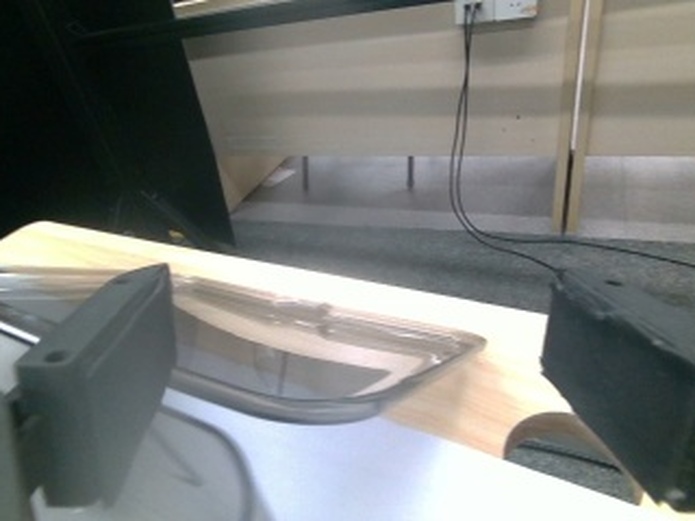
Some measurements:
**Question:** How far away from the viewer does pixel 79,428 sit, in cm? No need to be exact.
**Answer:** about 6 centimetres

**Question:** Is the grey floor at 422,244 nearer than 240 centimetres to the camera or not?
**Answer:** yes

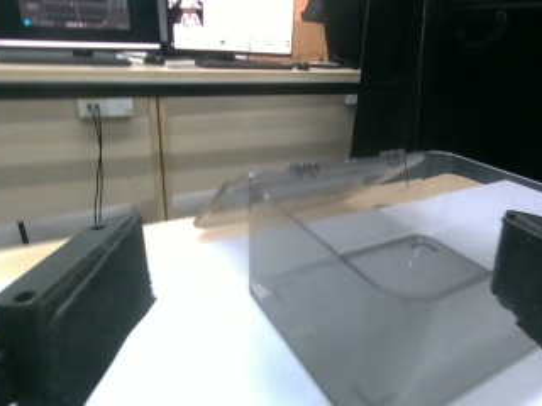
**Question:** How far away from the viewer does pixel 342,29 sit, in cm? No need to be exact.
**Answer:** about 199 centimetres

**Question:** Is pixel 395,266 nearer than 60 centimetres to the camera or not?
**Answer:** yes

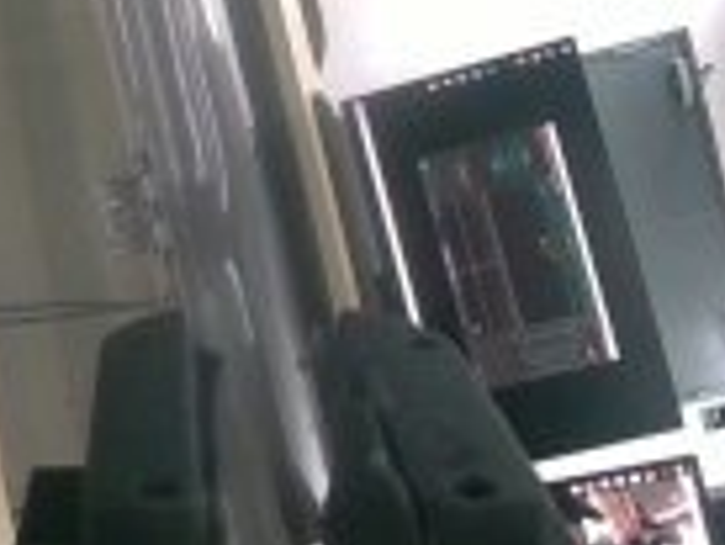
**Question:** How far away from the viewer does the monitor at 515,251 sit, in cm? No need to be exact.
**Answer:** about 177 centimetres

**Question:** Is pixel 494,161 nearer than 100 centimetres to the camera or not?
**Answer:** no

